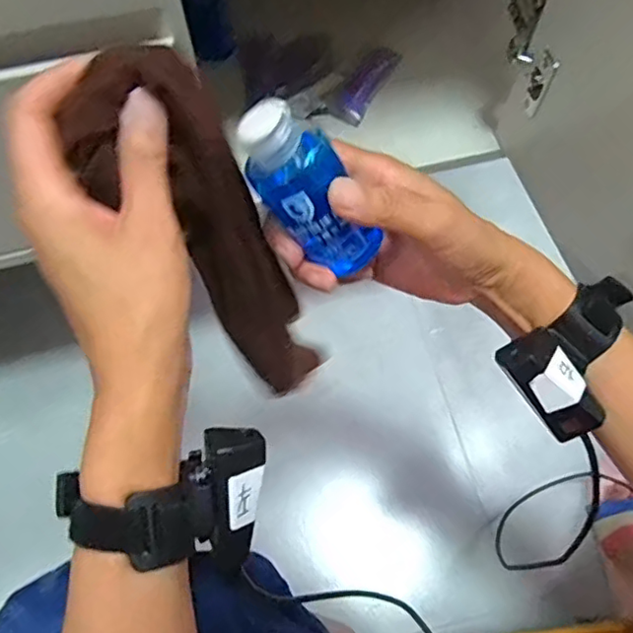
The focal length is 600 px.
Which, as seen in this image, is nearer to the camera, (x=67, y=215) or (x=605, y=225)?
(x=67, y=215)

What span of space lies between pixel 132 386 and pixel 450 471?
0.67m

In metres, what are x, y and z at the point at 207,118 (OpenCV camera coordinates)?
(-0.053, -0.095, 0.301)

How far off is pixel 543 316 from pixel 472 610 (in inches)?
21.35

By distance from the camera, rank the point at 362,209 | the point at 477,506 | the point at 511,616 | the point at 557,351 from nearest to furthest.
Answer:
the point at 362,209
the point at 557,351
the point at 511,616
the point at 477,506

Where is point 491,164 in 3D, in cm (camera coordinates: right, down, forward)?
(17.9, -15.4, 62.3)

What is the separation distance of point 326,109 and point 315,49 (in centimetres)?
7.2

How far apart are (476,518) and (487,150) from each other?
0.49 m

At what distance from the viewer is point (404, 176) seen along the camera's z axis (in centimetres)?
34.2

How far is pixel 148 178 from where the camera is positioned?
270 millimetres

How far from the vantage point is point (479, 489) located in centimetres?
82.7

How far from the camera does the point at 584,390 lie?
345mm

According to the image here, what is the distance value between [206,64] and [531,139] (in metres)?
0.32

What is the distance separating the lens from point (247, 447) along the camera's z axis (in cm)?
31.3

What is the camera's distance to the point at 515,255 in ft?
1.16

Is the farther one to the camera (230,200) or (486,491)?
(486,491)

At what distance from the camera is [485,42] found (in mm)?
610

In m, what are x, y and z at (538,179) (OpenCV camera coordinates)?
(0.201, -0.122, 0.548)

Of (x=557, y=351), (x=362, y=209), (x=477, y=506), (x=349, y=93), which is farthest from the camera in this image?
(x=477, y=506)

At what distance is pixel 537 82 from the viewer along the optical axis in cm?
53.2

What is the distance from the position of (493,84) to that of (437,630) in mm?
645

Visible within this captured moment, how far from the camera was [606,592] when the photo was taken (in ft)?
2.44

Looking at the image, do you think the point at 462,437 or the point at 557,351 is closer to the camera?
the point at 557,351
